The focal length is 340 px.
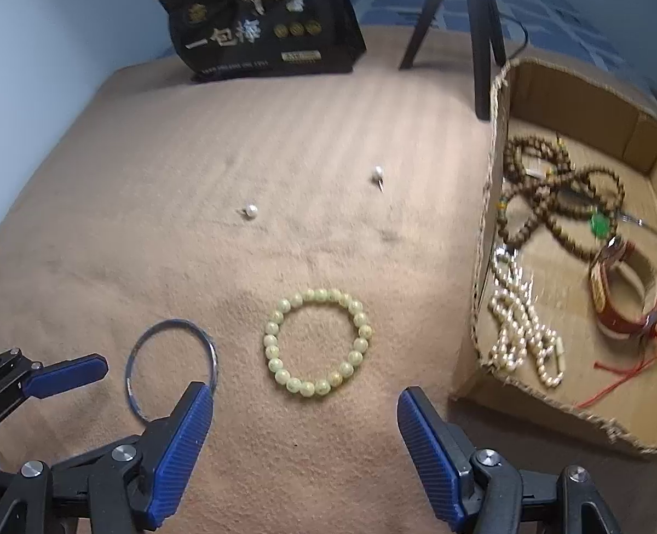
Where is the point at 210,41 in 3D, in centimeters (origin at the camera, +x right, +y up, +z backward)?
(-14.3, 29.8, -34.7)

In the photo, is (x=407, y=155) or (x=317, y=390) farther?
(x=407, y=155)

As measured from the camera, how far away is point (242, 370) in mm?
179

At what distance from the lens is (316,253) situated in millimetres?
212

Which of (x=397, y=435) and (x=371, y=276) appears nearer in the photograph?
(x=397, y=435)

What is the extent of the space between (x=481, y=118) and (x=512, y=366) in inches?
8.84

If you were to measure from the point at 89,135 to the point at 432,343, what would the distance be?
550 mm

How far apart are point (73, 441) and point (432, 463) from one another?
0.797ft

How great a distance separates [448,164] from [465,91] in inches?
4.99

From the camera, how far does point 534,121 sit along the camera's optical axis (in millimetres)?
240

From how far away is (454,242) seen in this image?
0.199 m

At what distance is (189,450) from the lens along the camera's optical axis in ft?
0.268

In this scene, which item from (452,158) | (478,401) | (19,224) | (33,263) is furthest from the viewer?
(19,224)

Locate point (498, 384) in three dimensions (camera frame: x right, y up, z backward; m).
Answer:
(0.058, -0.038, -0.098)

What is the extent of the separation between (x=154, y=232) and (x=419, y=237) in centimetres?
20.5

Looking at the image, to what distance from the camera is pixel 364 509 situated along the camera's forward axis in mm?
131

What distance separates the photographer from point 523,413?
0.354 feet

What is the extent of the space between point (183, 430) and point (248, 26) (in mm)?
418

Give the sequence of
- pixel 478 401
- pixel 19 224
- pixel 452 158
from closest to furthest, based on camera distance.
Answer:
pixel 478 401 → pixel 452 158 → pixel 19 224

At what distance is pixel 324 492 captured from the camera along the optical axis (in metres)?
0.139

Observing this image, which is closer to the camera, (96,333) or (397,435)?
(397,435)

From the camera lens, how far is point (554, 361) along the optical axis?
14.3cm

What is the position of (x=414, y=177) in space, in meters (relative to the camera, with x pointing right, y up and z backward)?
(0.063, 0.065, -0.233)
